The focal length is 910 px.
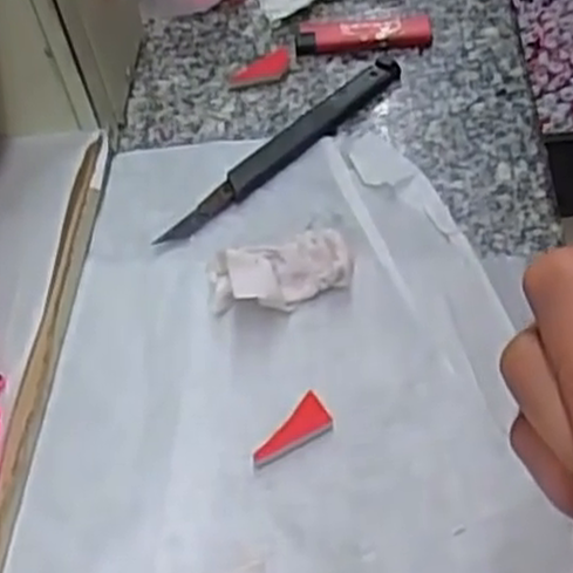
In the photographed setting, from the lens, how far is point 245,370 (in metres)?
0.38

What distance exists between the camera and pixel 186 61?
526 millimetres

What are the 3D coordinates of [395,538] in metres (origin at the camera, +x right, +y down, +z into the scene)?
(0.039, 0.089, 0.324)

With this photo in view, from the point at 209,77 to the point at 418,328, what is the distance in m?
0.21

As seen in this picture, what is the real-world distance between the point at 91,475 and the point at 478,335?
163 mm

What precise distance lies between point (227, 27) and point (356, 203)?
17.6 centimetres

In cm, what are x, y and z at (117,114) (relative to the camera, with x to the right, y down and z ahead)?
(-9.0, -9.3, 49.2)

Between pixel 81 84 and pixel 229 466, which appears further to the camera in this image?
pixel 81 84

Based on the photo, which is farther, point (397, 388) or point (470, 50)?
point (470, 50)

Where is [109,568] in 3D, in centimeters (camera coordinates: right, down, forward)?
(-6.2, 9.9, 32.4)

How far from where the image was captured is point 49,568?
0.33m

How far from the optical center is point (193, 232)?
0.43m

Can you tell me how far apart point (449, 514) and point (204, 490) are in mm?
90

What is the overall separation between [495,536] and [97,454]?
0.15 metres

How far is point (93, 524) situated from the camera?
0.34 m

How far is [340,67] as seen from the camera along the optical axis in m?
0.51

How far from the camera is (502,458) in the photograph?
33.9cm

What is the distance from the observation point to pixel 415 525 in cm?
32.6

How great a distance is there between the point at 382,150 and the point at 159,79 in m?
0.14

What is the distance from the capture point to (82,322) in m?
0.40

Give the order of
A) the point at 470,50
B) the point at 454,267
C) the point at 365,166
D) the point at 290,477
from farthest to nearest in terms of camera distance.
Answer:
the point at 470,50 → the point at 365,166 → the point at 454,267 → the point at 290,477

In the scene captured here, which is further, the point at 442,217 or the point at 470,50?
the point at 470,50

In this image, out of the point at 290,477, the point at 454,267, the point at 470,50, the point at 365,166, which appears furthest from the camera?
the point at 470,50
